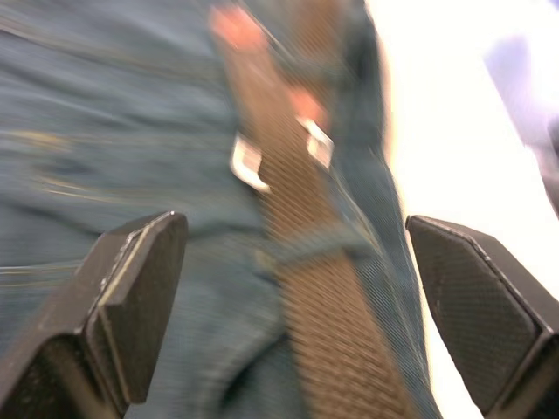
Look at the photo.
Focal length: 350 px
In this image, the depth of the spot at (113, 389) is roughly 62 millimeters.
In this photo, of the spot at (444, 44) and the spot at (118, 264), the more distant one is the spot at (444, 44).
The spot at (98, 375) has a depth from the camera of 60 millimeters.
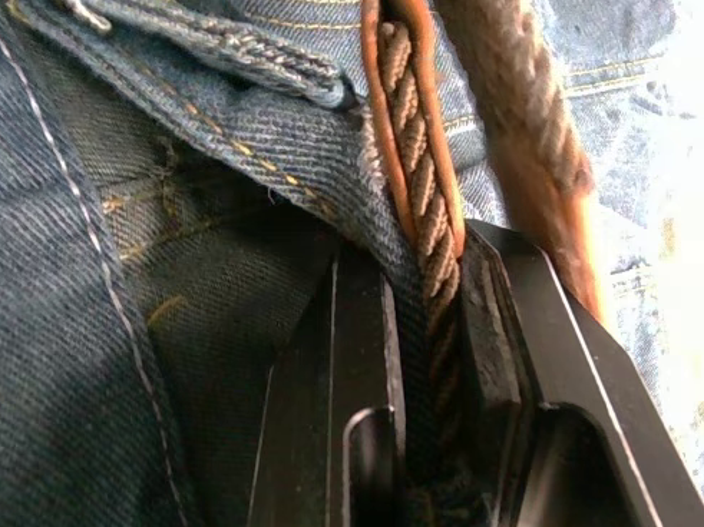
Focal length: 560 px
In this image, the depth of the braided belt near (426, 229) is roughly 72 millimeters.
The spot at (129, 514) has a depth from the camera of 75 millimeters.
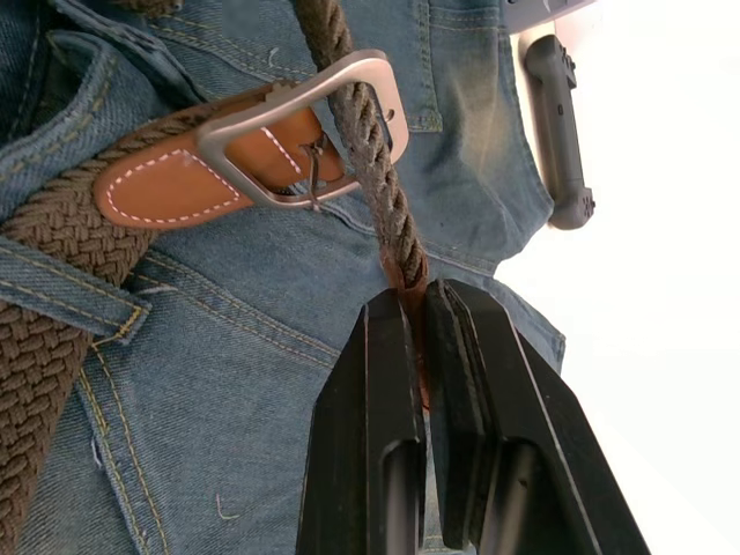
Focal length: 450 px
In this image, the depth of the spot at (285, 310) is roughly 191 millimeters.
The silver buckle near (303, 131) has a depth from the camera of 99 millimeters.
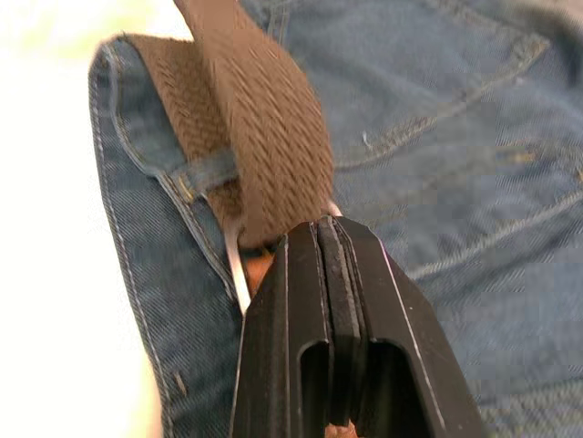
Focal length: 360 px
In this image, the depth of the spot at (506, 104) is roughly 194 millimeters.
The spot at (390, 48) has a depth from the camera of 215 millimeters.
